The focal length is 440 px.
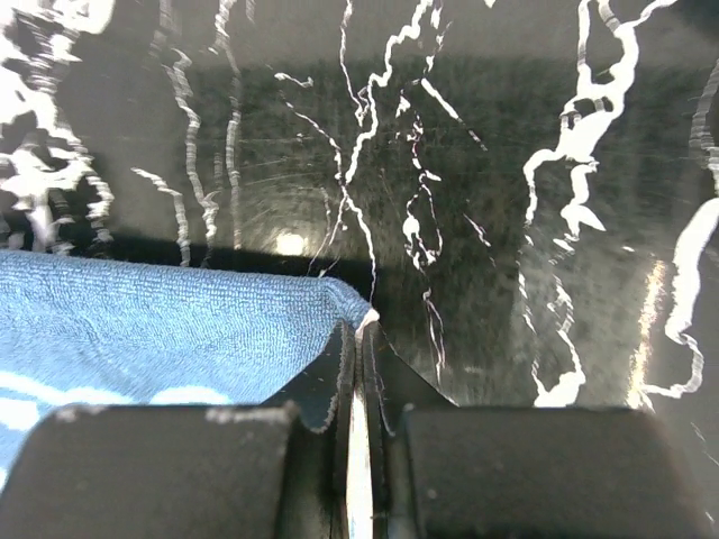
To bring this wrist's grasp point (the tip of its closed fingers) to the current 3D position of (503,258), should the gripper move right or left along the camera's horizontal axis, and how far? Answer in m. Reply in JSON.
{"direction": "right", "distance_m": 0.051}

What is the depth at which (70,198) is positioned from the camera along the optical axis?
0.183 m

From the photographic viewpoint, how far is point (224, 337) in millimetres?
166

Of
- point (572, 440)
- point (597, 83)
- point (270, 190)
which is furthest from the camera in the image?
point (270, 190)

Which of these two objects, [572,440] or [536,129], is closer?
[572,440]

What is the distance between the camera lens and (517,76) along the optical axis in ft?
0.469

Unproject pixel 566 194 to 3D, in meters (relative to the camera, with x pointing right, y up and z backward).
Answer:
(0.068, 0.027, -0.147)

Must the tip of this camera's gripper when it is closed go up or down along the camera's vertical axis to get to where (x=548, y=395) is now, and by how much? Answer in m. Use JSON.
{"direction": "down", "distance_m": 0.025}

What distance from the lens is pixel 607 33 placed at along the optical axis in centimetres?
13.6

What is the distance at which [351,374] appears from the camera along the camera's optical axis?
99mm

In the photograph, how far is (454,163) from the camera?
152 millimetres

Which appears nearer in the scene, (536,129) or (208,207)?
(536,129)

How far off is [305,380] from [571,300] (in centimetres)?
10.5

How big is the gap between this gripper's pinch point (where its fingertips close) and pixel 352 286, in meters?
0.023

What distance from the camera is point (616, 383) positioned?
0.511 feet

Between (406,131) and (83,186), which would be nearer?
(406,131)

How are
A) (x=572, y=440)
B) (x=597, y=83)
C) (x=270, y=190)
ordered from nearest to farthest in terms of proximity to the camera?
(x=572, y=440), (x=597, y=83), (x=270, y=190)

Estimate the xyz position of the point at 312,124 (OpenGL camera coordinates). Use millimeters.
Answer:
(-18, 54, -158)

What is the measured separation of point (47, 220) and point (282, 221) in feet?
0.352

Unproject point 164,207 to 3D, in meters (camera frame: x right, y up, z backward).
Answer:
(-0.080, 0.027, -0.176)

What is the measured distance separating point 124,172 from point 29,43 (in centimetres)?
6.2

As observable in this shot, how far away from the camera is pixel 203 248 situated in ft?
0.578

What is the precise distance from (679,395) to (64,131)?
25.5 centimetres

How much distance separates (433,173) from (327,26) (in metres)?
0.063

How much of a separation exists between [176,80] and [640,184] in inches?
6.63

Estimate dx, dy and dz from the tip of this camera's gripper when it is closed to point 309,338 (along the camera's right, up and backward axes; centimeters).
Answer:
(-1.8, -0.4, -1.0)

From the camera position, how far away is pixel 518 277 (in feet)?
0.509
